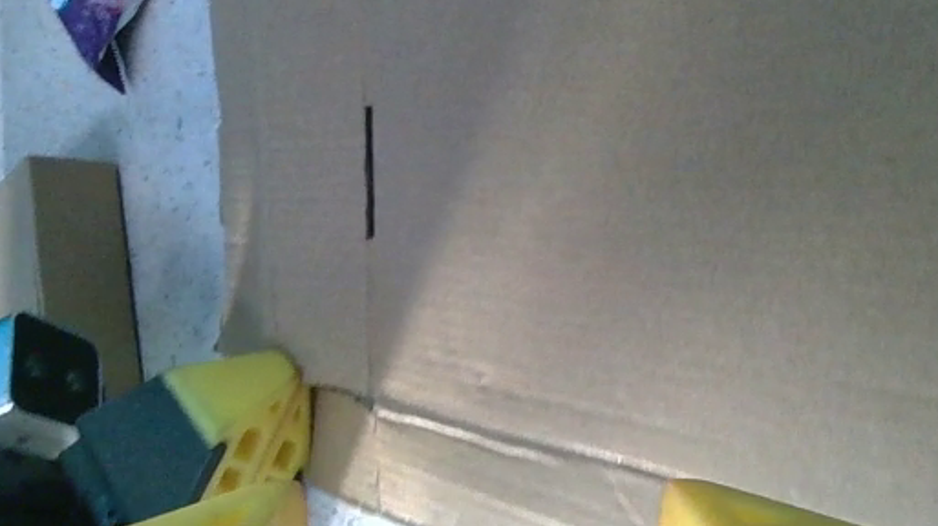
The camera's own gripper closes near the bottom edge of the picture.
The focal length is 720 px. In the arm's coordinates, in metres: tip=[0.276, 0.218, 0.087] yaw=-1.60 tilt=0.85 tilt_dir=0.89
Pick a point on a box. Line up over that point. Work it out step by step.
Box: pixel (706, 117)
Where the gripper would land: (726, 418)
Gap right in the picture: about -0.002 m
Gap up in the picture: about 0.063 m
Picture right, in the arm's axes = (cos(yaw), sin(yaw)) = (cos(-1.60), sin(-1.60)) = (-0.029, -1.000)
Picture up, in the arm's axes = (-sin(yaw), cos(yaw)) = (1.000, -0.029)
Move = gap right * picture right + gap up * picture up = -0.002 * (-0.029, -1.000) + 0.063 * (1.000, -0.029) = (0.063, 0.000) m
Target = tip + move = (0.276, 0.218) + (0.063, 0.000) = (0.339, 0.218) m
Length of the move = sqrt(0.063^2 + 0.000^2) = 0.063 m
Lined up to begin with (within 0.02 m)? 0.063 >= 0.02, so no
